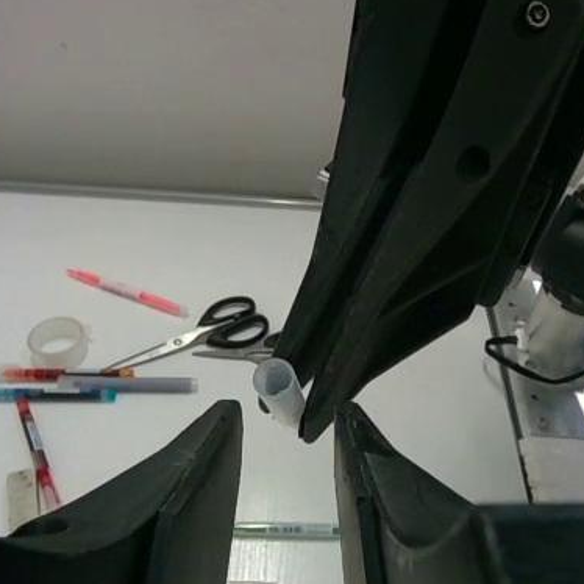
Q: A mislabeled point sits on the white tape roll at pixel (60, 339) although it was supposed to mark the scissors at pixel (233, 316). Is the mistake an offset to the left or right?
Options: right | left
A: left
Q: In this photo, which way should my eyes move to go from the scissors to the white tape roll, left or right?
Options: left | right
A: left
